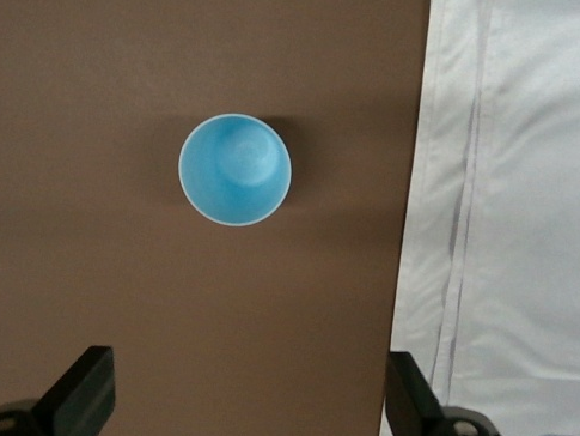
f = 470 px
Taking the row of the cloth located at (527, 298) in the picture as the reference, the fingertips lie below it.
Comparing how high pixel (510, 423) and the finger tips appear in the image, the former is lower.
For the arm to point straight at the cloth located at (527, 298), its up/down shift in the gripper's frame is 0.05 m down.
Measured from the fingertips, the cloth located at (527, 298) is 0.33 m away.
